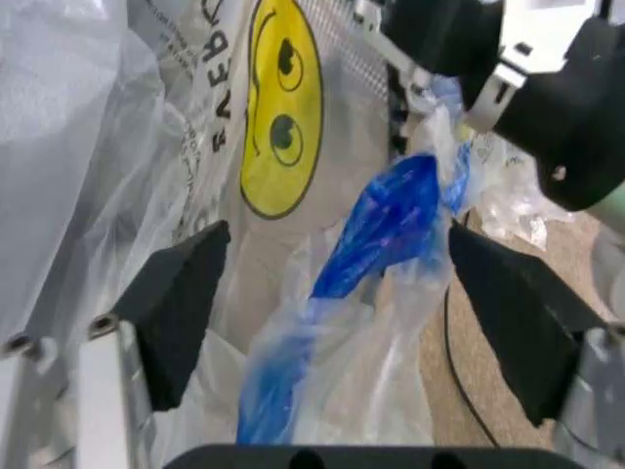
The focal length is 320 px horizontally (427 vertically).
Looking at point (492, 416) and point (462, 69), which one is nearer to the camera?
point (462, 69)

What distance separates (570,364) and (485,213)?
0.691 metres

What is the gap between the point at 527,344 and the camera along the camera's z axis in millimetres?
90

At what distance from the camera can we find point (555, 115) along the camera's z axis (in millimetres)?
141

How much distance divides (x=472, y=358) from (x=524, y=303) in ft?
1.769

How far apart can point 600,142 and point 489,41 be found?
2.21 inches

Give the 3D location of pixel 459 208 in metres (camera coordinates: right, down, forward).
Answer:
(0.320, -0.046, 0.682)

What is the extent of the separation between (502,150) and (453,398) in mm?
374

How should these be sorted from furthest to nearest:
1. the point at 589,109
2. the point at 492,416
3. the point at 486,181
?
the point at 486,181 > the point at 492,416 > the point at 589,109

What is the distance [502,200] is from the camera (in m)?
0.676

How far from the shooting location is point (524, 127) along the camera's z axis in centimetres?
14.9

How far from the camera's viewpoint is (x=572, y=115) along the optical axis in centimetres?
13.8

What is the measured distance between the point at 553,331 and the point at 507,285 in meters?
0.019

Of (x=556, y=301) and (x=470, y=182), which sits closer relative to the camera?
(x=556, y=301)

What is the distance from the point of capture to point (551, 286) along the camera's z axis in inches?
3.54

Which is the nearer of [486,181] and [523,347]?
[523,347]

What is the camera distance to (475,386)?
20.97 inches

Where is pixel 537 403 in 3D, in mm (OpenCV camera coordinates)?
(62, 34, 86)

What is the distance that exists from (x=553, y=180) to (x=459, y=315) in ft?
1.624

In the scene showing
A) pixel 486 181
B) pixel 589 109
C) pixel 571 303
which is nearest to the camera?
pixel 571 303

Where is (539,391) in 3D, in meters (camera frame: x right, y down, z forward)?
(0.062, 0.031, 0.085)

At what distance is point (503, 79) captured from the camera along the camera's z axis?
0.139 m

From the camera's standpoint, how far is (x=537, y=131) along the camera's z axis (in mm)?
147
